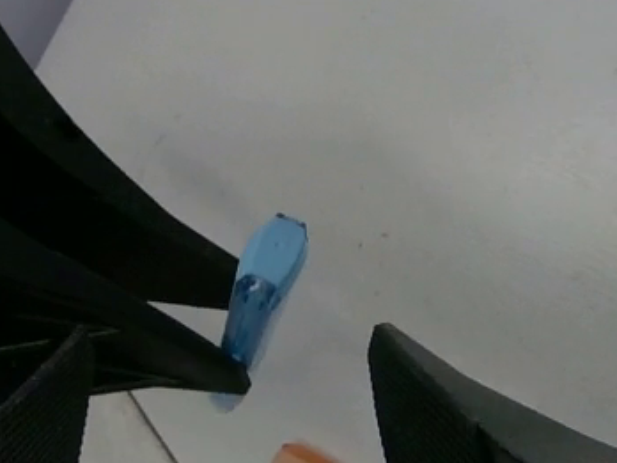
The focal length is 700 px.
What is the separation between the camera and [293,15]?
474mm

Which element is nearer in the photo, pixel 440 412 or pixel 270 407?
pixel 440 412

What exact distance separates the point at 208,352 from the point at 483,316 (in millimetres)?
181

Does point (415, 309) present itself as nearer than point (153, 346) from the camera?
No

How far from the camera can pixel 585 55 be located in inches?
13.28

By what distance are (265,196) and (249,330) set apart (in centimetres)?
26.7

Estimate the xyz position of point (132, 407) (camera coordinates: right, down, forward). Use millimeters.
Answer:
(-117, 116, 451)

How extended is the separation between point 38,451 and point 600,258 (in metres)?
0.262

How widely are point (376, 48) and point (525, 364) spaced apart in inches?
8.03

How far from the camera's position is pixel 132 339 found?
0.180m

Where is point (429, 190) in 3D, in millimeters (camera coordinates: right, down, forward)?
(62, -21, 368)

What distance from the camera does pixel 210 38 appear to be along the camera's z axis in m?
0.524

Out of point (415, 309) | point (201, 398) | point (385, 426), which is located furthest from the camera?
point (201, 398)

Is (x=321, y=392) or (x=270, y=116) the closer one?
(x=321, y=392)

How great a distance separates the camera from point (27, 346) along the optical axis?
18.8cm

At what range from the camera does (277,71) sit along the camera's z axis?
1.530 ft

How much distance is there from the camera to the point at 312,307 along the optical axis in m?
0.392

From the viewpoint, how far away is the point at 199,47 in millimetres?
529

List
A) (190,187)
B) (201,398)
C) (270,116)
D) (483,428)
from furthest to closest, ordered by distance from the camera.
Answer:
(190,187) → (270,116) → (201,398) → (483,428)

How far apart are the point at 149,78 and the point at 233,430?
30.0 cm

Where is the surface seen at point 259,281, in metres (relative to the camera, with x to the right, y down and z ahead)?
(-0.012, 0.012, 0.166)

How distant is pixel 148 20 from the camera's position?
587mm

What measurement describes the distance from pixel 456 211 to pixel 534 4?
11.2cm
